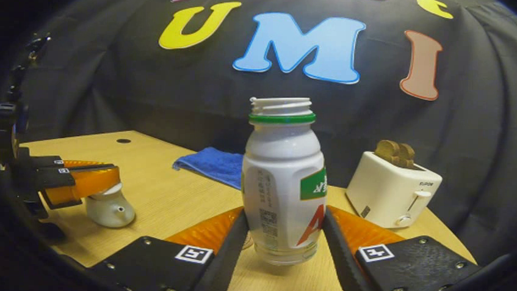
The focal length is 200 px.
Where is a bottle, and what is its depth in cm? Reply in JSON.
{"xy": [284, 169], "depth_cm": 10.4}
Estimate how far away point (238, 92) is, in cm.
56.9
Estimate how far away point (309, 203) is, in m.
0.12
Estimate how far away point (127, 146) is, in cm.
51.3
